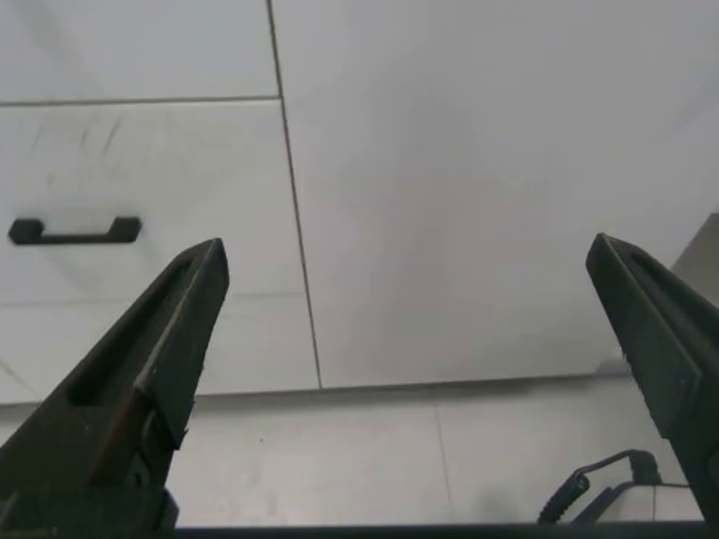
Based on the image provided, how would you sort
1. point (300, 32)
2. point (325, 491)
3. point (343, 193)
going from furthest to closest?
point (325, 491) → point (343, 193) → point (300, 32)

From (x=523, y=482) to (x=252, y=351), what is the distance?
0.442 metres

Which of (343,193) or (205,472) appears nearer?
(343,193)

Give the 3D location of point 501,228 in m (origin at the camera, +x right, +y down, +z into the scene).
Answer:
(0.134, -0.039, 0.461)

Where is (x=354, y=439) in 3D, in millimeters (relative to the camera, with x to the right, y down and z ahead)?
(-9, 259, 736)

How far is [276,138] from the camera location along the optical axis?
1.205 feet

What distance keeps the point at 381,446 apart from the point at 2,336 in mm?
506

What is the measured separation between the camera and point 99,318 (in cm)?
52.1

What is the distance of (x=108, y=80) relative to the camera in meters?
0.326

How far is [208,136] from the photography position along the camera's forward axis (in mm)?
363

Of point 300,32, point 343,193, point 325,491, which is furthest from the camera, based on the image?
point 325,491

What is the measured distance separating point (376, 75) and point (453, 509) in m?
0.595

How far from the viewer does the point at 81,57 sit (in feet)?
1.032

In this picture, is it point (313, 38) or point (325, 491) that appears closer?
point (313, 38)

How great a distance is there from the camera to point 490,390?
2.611ft

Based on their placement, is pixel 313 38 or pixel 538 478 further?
pixel 538 478

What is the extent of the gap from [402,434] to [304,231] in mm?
432

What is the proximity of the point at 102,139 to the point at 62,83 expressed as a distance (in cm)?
4.5

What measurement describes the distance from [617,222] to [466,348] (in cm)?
24.8

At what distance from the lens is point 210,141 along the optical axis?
14.37 inches

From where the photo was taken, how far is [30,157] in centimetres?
36.9

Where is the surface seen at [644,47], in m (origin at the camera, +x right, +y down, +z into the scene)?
(0.199, -0.156, 0.333)

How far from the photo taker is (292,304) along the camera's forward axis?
1.718 feet
